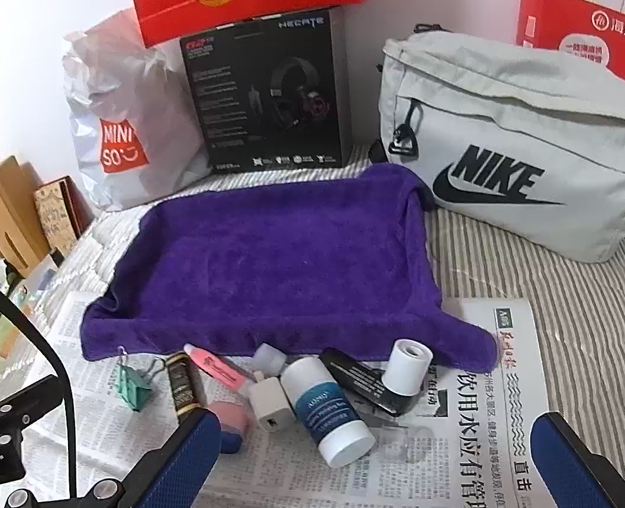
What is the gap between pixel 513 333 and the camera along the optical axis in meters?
0.26

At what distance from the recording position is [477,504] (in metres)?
0.17

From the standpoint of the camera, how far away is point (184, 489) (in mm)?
78

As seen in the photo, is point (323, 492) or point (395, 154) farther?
point (395, 154)

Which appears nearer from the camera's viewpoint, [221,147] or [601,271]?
[601,271]

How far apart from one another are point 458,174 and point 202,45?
0.37m

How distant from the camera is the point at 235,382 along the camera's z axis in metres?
0.27

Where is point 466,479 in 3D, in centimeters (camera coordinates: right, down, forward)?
(9.7, 14.7, 18.9)

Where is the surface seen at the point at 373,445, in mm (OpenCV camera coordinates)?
(40, 133, 226)

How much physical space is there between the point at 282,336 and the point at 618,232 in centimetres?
34.2

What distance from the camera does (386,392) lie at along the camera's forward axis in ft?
0.80

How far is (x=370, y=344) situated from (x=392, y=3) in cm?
45.8

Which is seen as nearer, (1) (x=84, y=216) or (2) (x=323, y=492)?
(2) (x=323, y=492)

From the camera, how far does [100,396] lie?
0.30 meters

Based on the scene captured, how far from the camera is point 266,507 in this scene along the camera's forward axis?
19.8cm

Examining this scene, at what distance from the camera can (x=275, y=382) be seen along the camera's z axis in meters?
0.25

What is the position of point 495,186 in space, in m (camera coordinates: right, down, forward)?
(0.182, -0.075, 0.335)

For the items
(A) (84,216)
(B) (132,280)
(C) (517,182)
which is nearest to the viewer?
(C) (517,182)

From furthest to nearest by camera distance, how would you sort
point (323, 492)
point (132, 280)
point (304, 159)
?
point (304, 159)
point (132, 280)
point (323, 492)

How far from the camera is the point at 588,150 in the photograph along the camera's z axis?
0.861 ft

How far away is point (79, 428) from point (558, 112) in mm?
552

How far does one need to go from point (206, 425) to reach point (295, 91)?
445 mm

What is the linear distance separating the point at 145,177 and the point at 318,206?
280mm
